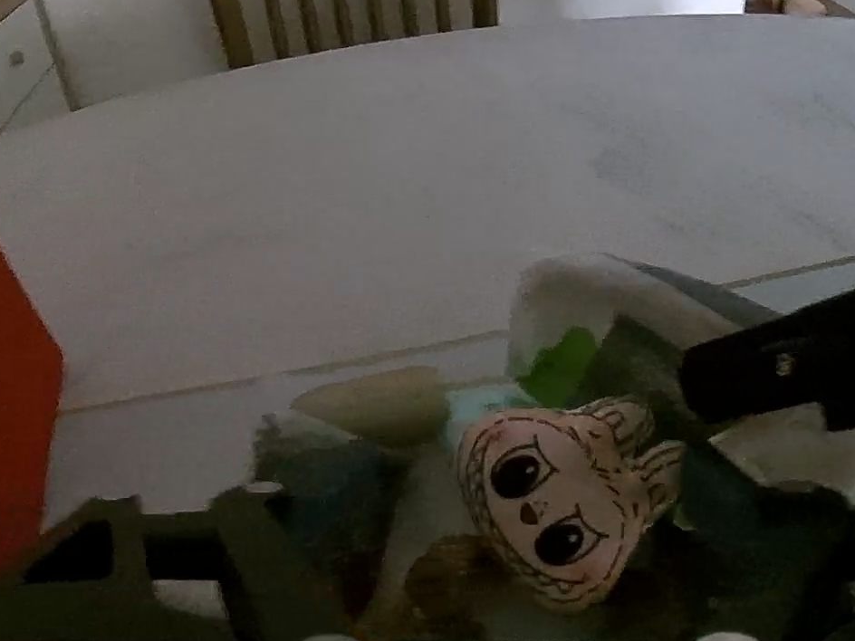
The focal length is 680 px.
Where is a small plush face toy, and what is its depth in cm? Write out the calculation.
Location: (560, 489)
Edge pixels: (497, 552), (642, 406)
Size in pixels = sqrt((642 - 497)^2 + (552 - 406)^2) = 206 px
True size ≈ 4.7 cm
Distance from the camera = focal length * true size / size in pixels = 680 * 4.7 / 206 = 15.5 cm
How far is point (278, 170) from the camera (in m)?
0.334
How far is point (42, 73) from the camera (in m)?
0.852
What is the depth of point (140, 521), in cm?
8.4
